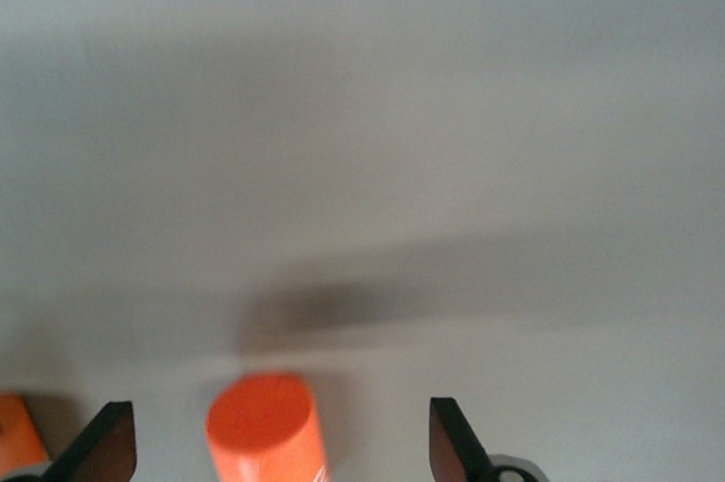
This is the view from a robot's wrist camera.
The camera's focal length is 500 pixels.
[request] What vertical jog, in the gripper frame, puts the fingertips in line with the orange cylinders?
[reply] Down by 2.6 centimeters.
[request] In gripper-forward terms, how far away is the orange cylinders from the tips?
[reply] About 2.9 centimeters.
